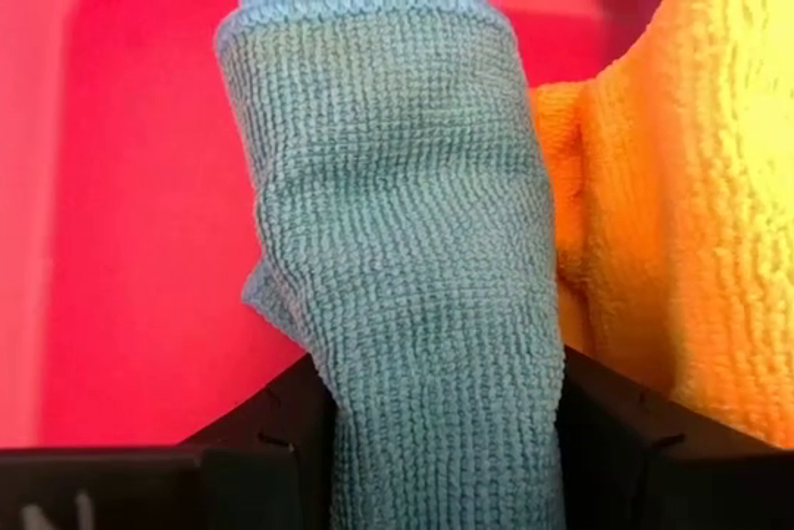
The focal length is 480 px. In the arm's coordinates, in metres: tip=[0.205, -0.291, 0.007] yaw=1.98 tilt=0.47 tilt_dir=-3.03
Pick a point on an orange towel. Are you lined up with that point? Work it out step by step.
Orange towel: at (706, 221)
Spot straight below the gripper: (430, 352)
Error right in the image ≈ 0.028 m
Error up in the image ≈ 0.022 m
Image right, in the arm's axes = (cos(yaw), sin(yaw)) = (cos(1.98), sin(1.98)) = (-0.398, 0.917)
Image up, in the arm's axes = (-sin(yaw), cos(yaw)) = (-0.917, -0.398)
Move = error right × image right + error up × image up = 0.028 × (-0.398, 0.917) + 0.022 × (-0.917, -0.398) = (-0.031, 0.017) m
New position = tip + move = (0.205, -0.291) + (-0.031, 0.017) = (0.174, -0.274) m
Length of the move = √((-0.031)² + 0.017²) = 0.035 m
Lined up (within 0.02 m)? 0.035 ≥ 0.02, so no
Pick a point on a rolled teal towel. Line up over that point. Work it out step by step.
Rolled teal towel: at (397, 221)
Spot straight below the gripper: (430, 352)
Error right in the image ≈ -0.013 m
Error up in the image ≈ 0.024 m
Image right, in the arm's axes = (cos(yaw), sin(yaw)) = (cos(1.98), sin(1.98)) = (-0.398, 0.917)
Image up, in the arm's axes = (-sin(yaw), cos(yaw)) = (-0.917, -0.398)
Move = error right × image right + error up × image up = -0.013 × (-0.398, 0.917) + 0.024 × (-0.917, -0.398) = (-0.017, -0.021) m
New position = tip + move = (0.205, -0.291) + (-0.017, -0.021) = (0.188, -0.312) m
Length of the move = √((-0.017)² + (-0.021)²) = 0.027 m
Lined up already (within 0.02 m)? 0.027 ≥ 0.02, so no
